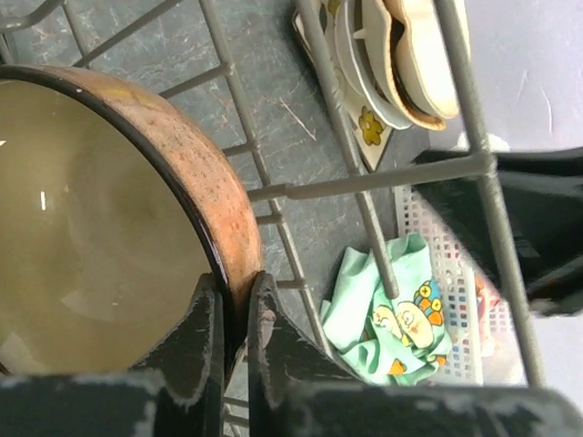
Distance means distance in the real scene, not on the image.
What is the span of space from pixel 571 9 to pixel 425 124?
329 millimetres

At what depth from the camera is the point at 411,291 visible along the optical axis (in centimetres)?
56.6

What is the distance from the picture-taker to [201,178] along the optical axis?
4.96 inches

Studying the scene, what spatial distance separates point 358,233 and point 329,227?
0.064 m

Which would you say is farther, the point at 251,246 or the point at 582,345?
the point at 582,345

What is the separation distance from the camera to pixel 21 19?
265mm

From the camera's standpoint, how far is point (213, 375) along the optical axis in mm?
74

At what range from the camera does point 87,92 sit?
0.399 ft

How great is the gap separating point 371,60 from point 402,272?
234 mm

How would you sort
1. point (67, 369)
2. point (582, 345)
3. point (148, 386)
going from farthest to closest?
1. point (582, 345)
2. point (67, 369)
3. point (148, 386)

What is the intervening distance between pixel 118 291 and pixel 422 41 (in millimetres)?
415

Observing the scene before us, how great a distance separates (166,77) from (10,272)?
214 mm

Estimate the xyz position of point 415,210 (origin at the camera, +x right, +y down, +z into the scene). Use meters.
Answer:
(0.158, -0.010, 0.638)

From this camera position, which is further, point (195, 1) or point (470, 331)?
point (470, 331)

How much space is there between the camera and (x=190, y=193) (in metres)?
0.119

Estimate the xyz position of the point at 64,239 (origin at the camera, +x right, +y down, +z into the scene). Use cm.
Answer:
(-9.3, 0.8, 18.9)

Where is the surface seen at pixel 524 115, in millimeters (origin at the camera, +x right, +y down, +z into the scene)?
(350, -155, 763)

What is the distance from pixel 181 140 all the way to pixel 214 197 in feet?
0.061

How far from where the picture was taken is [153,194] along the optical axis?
0.174 meters

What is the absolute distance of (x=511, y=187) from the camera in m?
0.242

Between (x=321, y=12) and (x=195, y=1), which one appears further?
(x=321, y=12)

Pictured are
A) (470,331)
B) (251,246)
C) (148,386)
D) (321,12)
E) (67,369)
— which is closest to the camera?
(148,386)

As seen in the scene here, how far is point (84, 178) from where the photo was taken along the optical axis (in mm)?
180
